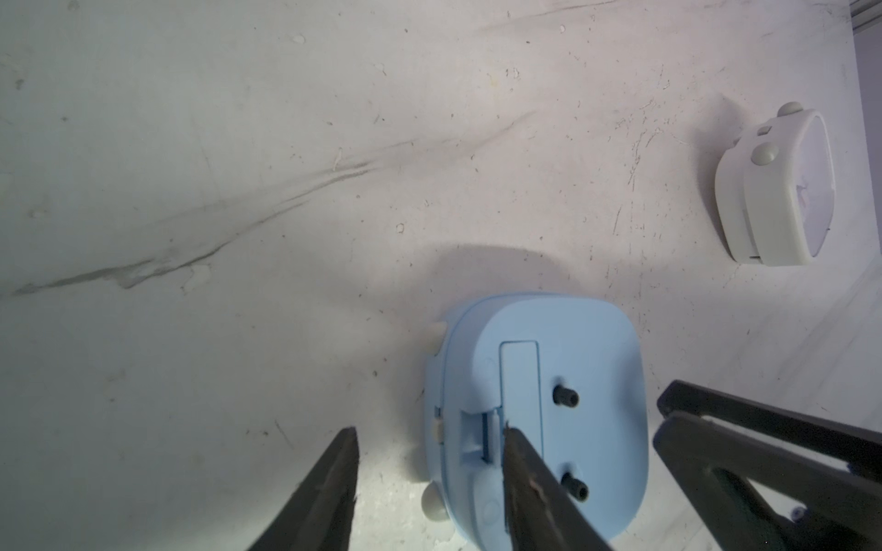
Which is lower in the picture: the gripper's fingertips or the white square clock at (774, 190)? the gripper's fingertips
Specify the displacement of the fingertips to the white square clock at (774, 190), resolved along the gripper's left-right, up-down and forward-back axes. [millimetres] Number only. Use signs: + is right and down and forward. [220, -42, 138]
